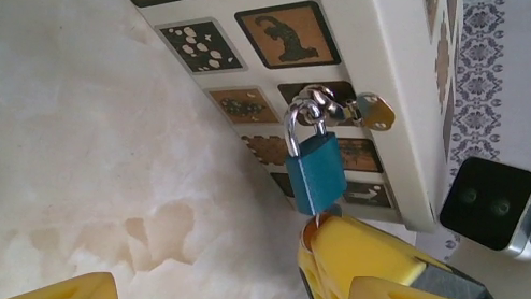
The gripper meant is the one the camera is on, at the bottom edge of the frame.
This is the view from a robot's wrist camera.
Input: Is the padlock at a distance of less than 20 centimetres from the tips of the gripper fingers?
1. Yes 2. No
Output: 1
